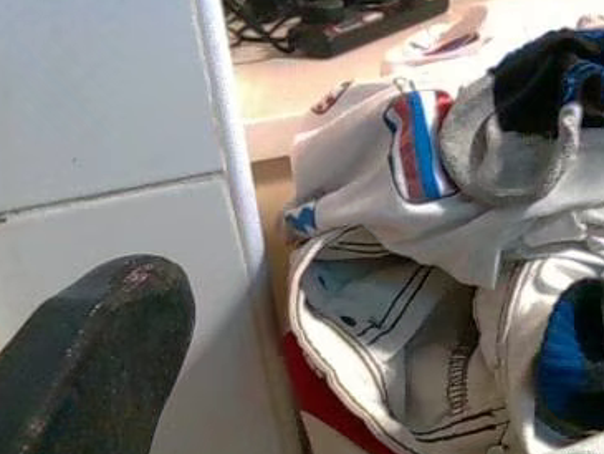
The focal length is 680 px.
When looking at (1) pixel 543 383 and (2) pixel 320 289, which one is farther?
(2) pixel 320 289

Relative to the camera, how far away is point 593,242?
0.264 meters

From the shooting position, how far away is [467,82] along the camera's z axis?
0.957 feet

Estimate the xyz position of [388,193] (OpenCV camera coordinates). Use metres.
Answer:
(0.036, -0.013, 0.282)

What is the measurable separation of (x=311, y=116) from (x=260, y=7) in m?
0.513

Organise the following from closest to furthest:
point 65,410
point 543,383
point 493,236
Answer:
point 65,410, point 543,383, point 493,236

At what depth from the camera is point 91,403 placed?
71 mm

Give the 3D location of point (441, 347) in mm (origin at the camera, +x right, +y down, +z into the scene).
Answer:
(65, 57, 311)

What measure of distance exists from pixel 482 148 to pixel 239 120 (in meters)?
0.110

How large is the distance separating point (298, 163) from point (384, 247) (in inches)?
2.31

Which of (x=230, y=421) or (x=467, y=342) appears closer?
(x=467, y=342)

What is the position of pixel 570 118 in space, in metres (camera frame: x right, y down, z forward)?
(0.099, -0.040, 0.244)

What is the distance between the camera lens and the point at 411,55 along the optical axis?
375mm

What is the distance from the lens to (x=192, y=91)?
0.294 m

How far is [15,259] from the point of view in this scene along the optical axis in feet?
1.017

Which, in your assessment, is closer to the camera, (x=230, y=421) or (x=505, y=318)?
(x=505, y=318)

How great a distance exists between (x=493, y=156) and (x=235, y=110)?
11.7 cm

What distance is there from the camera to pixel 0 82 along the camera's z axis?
0.276 metres

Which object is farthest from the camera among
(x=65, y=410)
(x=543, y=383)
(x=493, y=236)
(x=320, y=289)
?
(x=320, y=289)

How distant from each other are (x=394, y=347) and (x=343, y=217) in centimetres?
6.5

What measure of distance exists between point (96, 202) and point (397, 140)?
0.447ft

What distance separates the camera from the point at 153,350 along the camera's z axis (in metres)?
0.089

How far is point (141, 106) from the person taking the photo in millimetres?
292
